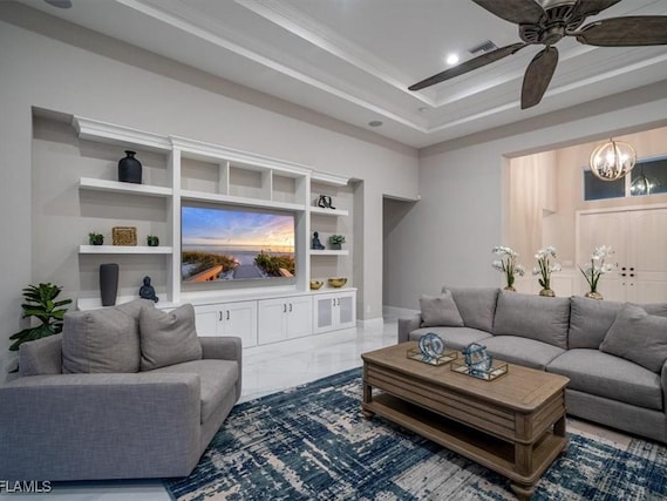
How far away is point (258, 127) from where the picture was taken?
475 cm

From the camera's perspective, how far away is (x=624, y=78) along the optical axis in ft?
13.4

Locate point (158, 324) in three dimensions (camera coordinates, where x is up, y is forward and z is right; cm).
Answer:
(-54, 257, -126)

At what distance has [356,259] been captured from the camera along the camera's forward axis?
20.1ft

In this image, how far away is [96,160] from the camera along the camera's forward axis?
3.73 m

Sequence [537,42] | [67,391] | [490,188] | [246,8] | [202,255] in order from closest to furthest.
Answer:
[67,391] < [537,42] < [246,8] < [202,255] < [490,188]

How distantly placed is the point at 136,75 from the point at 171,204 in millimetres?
1400

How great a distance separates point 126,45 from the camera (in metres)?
3.74

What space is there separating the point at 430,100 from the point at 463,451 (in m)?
4.79

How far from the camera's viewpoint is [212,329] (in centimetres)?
405

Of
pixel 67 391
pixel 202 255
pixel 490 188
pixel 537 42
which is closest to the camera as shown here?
pixel 67 391

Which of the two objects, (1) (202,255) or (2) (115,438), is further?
(1) (202,255)

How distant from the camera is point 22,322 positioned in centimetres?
319

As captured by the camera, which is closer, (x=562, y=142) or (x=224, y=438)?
(x=224, y=438)

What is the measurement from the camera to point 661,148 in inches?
243

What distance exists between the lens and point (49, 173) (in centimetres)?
346

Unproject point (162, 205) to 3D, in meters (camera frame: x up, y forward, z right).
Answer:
(0.52, 4.13, -1.99)

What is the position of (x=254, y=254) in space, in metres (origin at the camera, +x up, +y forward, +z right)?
(-0.05, 4.80, -1.07)

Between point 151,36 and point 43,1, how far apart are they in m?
0.83

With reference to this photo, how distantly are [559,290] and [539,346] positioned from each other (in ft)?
17.8

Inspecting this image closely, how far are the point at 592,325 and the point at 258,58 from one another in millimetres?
4372

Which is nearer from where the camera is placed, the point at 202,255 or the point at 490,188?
the point at 202,255

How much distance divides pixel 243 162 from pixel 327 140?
160 cm
